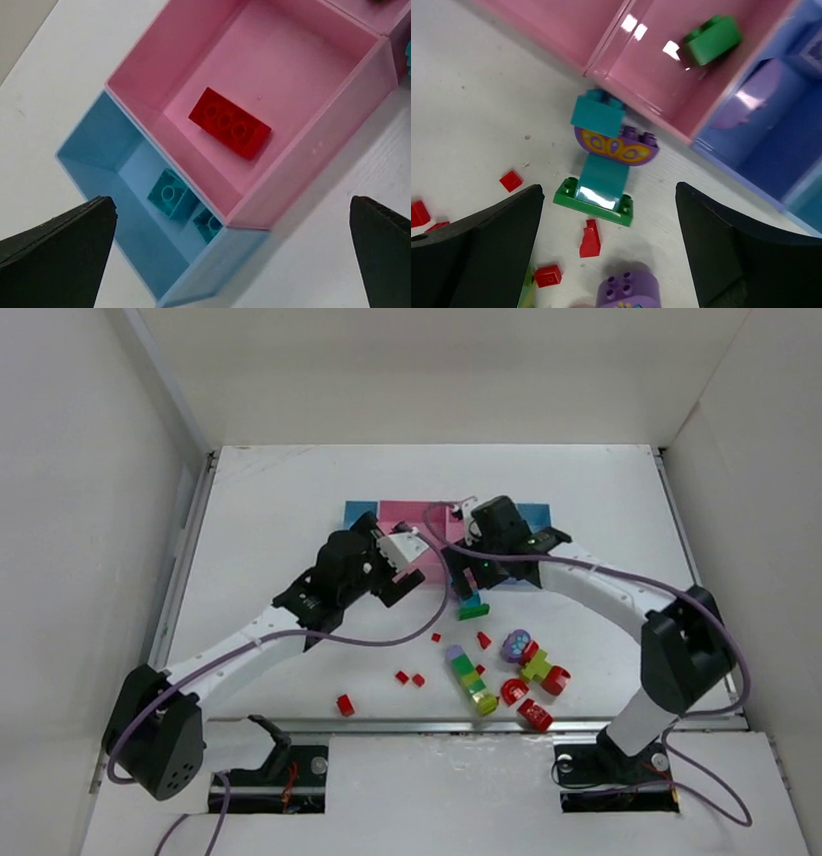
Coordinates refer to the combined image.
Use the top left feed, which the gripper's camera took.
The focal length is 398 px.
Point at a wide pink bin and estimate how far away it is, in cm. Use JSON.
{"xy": [262, 45], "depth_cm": 34.7}
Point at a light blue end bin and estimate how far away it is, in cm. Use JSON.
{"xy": [136, 167], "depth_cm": 38.2}
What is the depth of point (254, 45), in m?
0.351
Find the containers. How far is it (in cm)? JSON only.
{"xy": [315, 155], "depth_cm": 27.8}
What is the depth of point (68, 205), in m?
0.419
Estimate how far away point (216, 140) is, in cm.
34.9
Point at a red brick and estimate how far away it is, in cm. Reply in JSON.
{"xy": [230, 123], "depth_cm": 32.5}
